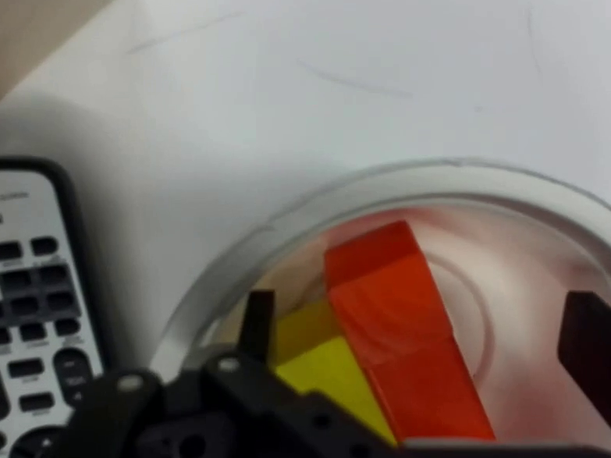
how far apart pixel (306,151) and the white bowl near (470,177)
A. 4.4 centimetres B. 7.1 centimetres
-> B
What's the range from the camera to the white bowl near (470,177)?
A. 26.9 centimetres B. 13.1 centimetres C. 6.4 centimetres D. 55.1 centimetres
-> B
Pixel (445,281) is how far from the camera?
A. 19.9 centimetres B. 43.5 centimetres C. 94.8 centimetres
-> A
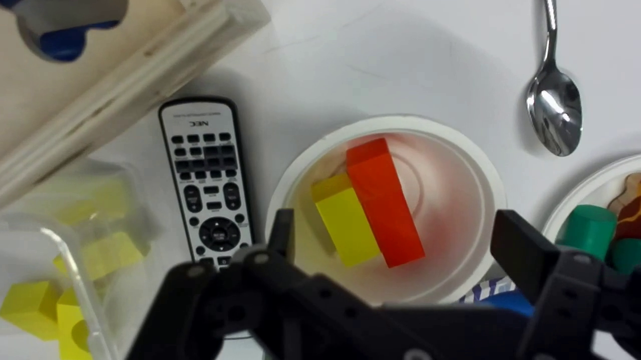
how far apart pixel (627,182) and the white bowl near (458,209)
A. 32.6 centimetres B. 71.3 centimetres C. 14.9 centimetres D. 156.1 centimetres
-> C
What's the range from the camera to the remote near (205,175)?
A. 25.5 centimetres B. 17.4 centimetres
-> A
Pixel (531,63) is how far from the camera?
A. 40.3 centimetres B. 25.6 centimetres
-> B
